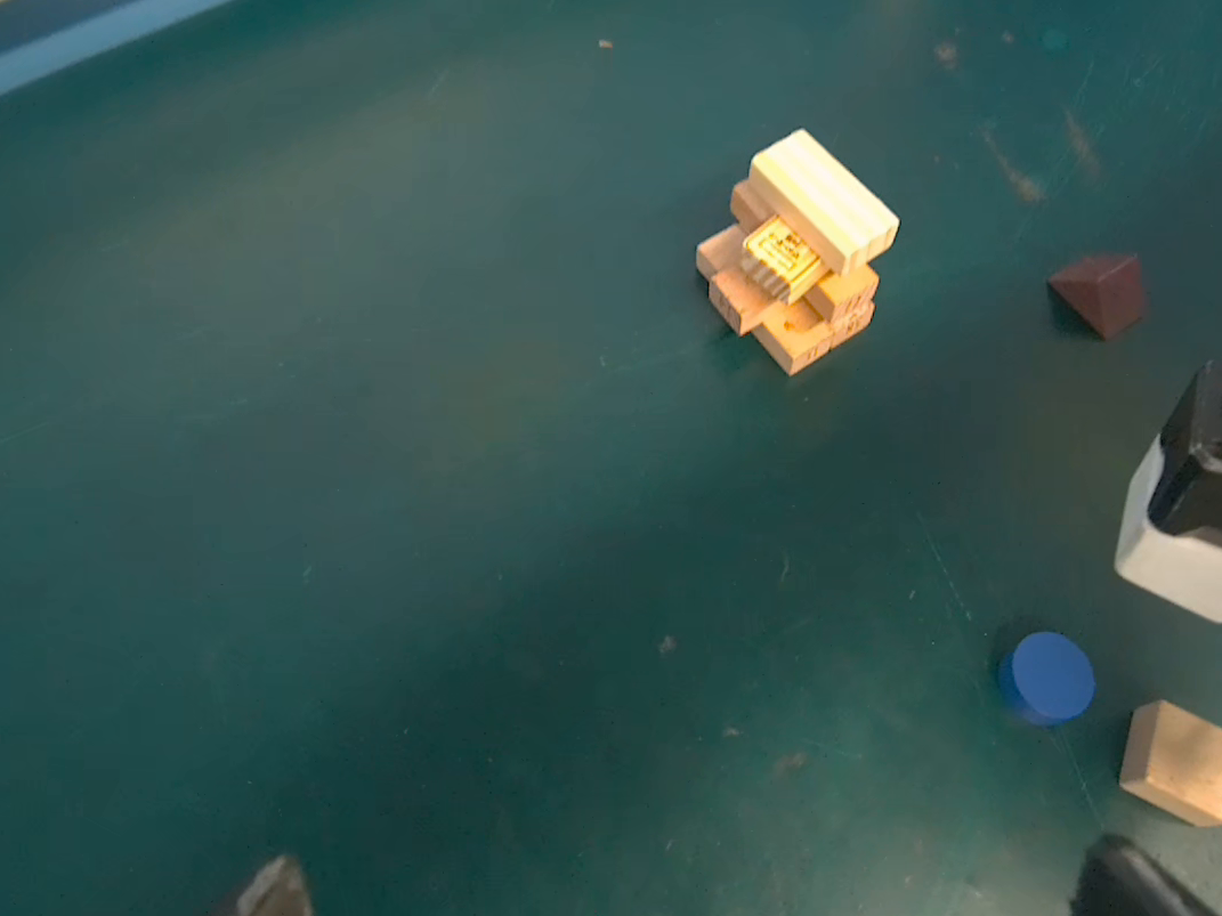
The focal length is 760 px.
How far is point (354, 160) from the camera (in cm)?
40.5
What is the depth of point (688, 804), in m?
0.28
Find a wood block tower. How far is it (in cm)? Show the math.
Position in the image: (791, 276)
Opposite edges: (730, 326), (863, 185)
Span in the image = √((863 - 730)² + (326 - 185)²) = 194 px
Actual span ≈ 7.9 cm
Distance from the camera = focal length · actual span / span in the image = 760 · 7.9 / 194 = 30.9 cm
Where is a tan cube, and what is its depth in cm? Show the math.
Position in the image: (1187, 756)
Opposite edges: (1162, 809), (1205, 721)
Span in the image = √((1205 - 1162)² + (809 - 721)²) = 98 px
Actual span ≈ 3.3 cm
Distance from the camera = focal length · actual span / span in the image = 760 · 3.3 / 98 = 25.6 cm
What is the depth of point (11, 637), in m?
0.29
